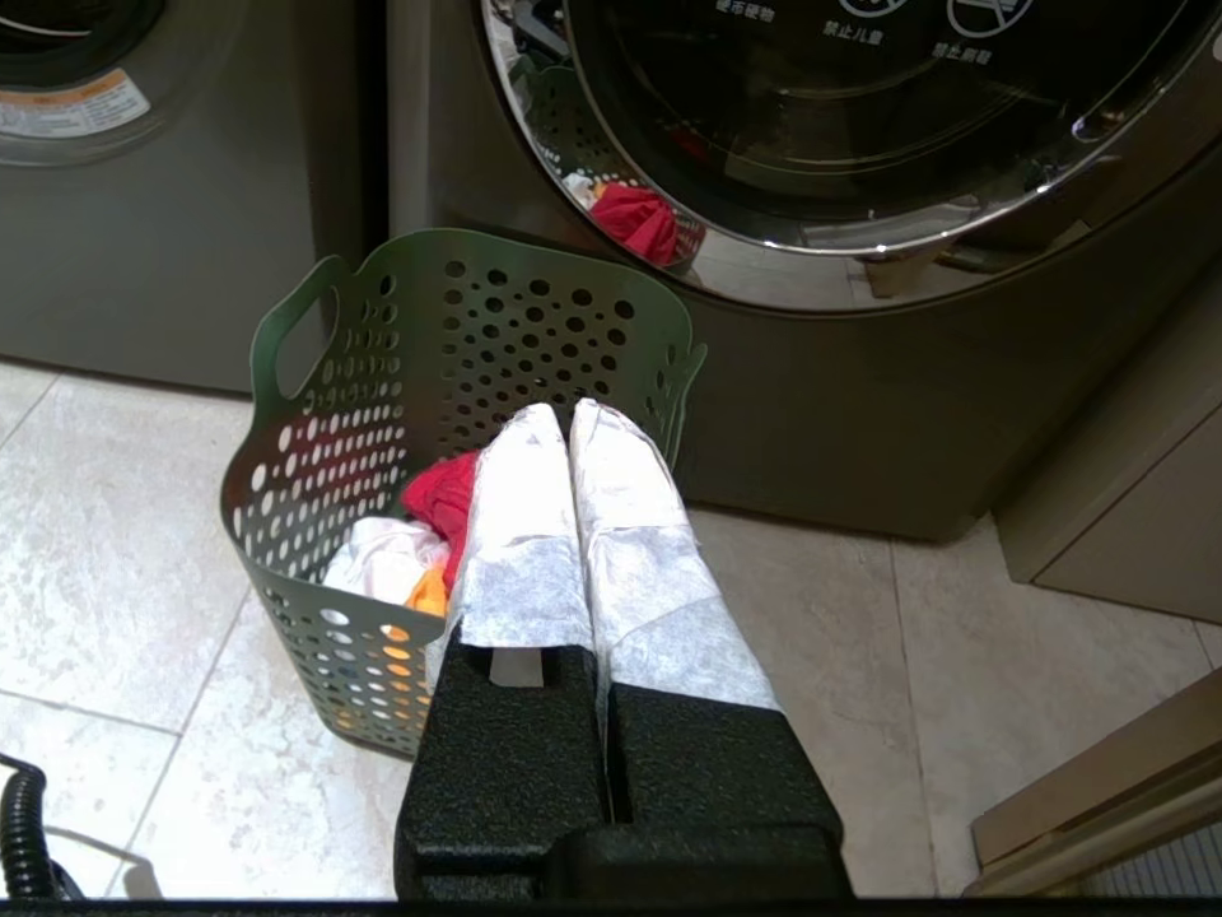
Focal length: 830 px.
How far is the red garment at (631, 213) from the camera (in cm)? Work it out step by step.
True span: about 7.4 cm
Edges: (602, 194), (676, 243)
Apparent span = sqrt((676 - 602)^2 + (243 - 194)^2) = 89 px
Depth = focal length * true span / apparent span = 830 * 7.4 / 89 = 69.0 cm
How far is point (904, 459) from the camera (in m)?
0.832
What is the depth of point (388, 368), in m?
0.773
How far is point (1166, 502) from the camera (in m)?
0.778
